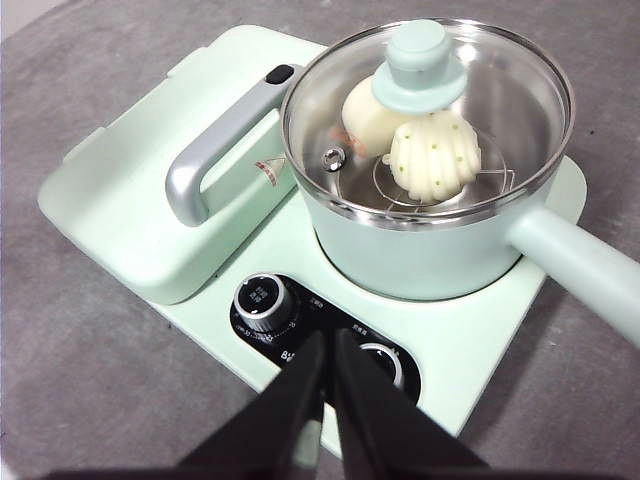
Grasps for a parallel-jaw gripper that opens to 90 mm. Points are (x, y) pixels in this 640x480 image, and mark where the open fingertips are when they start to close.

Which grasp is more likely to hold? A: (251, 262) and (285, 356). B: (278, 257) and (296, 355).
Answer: A

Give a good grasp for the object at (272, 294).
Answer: [[245, 260], [291, 359]]

